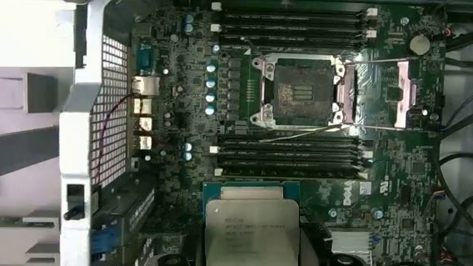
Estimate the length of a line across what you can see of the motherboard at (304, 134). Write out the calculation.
Physical size ≈ 30.3 cm
Edges: (135, 127), (436, 140)
Apparent size = sqrt((436 - 135)^2 + (140 - 127)^2) = 301 px
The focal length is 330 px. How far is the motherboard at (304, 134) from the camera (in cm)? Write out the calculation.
Distance from the camera = focal length * physical size / apparent size = 330 * 30.3 / 301 = 33.2 cm
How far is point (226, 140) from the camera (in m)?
0.329
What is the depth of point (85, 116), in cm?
17.7
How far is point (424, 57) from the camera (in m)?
0.331
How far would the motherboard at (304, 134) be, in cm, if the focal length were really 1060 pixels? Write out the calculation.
Distance from the camera = focal length * physical size / apparent size = 1060 * 30.3 / 301 = 106.7 cm
